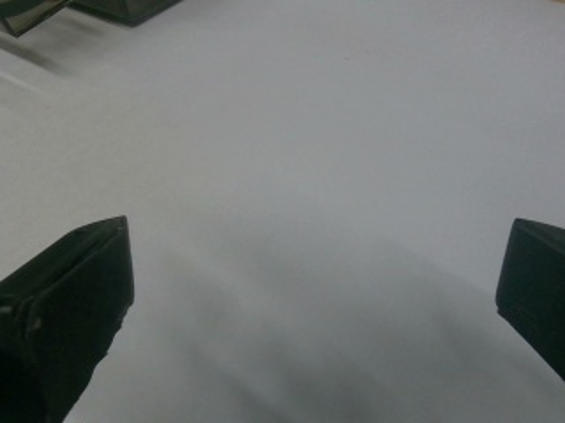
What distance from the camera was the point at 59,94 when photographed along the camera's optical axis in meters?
0.232

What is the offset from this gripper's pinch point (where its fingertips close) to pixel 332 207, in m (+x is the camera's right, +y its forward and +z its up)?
(0.016, 0.062, 0.008)

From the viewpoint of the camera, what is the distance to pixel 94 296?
72 mm

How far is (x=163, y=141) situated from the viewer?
20.4cm

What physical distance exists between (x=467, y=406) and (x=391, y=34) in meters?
0.241

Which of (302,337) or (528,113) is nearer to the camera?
(302,337)

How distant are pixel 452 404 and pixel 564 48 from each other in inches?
10.07

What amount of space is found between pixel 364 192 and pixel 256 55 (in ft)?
0.445

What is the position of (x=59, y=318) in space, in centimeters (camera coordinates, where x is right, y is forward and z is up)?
(-3.7, 6.2, -1.8)

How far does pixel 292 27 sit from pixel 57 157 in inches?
7.26

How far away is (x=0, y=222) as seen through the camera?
172 mm

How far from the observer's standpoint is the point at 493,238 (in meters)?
0.163

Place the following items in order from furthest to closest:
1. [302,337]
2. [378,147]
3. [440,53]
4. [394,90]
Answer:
[440,53]
[394,90]
[378,147]
[302,337]

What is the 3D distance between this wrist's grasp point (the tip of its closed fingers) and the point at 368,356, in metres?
0.054

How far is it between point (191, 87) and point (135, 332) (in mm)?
154

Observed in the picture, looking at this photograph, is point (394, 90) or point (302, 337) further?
point (394, 90)

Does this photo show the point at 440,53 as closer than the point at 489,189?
No

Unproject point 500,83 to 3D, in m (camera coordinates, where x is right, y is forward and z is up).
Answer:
(0.132, 0.234, 0.078)

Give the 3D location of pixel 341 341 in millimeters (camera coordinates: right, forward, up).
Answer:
(21, 136, -46)

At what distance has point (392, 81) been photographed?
0.236 meters

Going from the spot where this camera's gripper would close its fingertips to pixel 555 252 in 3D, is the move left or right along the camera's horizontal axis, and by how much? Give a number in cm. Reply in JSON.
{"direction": "right", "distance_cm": 4.6}

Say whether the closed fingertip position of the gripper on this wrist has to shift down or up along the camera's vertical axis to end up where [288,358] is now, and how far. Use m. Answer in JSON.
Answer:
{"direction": "down", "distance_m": 0.045}

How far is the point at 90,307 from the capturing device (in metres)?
0.071

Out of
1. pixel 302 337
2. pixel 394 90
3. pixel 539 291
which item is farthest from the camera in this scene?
pixel 394 90

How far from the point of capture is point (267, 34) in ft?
0.902

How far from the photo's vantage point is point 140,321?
14.2 centimetres

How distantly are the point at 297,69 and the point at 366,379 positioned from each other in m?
0.189
